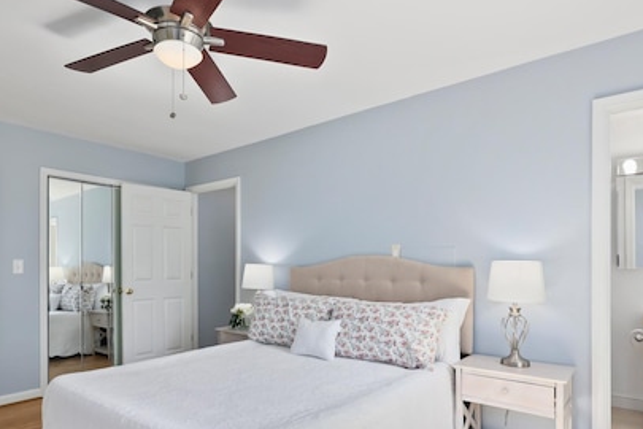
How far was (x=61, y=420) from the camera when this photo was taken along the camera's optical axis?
1853 mm

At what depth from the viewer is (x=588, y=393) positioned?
8.59ft

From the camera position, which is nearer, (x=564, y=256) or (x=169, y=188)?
(x=564, y=256)

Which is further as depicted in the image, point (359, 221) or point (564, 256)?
point (359, 221)

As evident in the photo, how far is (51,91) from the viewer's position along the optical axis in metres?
3.10

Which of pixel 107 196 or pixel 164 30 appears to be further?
pixel 107 196

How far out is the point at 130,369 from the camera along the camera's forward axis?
88.0 inches

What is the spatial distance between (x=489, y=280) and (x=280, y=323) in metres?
1.43

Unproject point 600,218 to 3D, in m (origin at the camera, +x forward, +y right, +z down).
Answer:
(2.69, 1.58, 0.05)

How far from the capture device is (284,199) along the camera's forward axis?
4.23 meters

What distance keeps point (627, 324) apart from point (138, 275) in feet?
15.0

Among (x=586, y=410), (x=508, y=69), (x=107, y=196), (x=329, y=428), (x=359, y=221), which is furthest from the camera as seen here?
(x=107, y=196)

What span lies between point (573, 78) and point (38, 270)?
444cm

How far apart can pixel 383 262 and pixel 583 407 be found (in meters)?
1.53

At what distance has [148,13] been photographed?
182 cm

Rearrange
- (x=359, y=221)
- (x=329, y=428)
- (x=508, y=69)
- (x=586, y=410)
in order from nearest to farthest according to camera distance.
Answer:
(x=329, y=428), (x=586, y=410), (x=508, y=69), (x=359, y=221)

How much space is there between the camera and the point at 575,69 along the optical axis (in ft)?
9.45

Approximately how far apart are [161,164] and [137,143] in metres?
0.56

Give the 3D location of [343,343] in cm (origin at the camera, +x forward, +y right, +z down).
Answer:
(276, 13, 85)

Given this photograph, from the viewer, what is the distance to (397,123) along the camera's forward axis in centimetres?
354

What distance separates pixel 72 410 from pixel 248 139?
3135 millimetres

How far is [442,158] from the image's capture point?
3.31 m

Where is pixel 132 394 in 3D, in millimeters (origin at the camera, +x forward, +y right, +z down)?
(1833, -872, 830)
